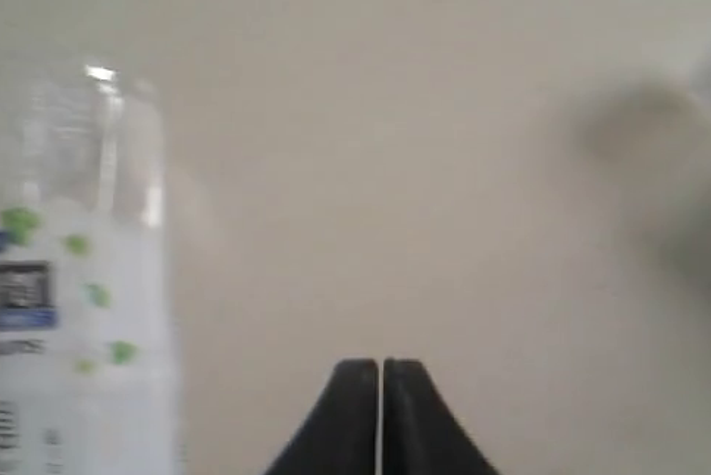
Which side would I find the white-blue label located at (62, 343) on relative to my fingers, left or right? left
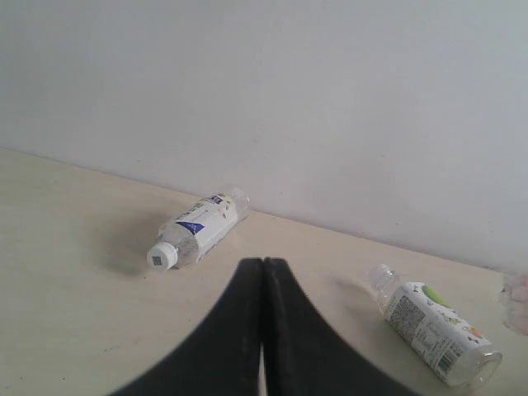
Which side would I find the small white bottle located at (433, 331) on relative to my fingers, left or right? right
